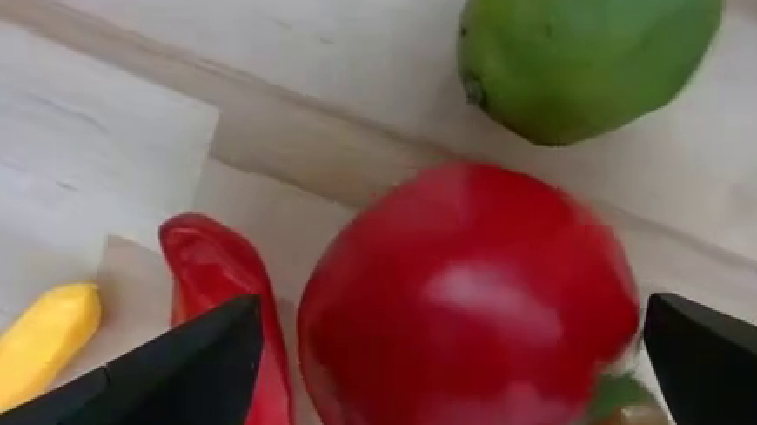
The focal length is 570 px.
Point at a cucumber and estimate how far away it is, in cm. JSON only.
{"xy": [592, 23], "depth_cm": 10.2}
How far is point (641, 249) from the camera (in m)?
0.152
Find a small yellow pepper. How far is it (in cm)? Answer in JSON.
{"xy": [26, 352], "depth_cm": 14.9}
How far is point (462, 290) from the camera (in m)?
0.092
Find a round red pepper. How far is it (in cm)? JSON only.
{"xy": [460, 328], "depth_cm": 9.1}
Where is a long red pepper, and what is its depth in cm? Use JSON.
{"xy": [270, 424], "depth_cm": 13.6}
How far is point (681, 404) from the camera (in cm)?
9.9
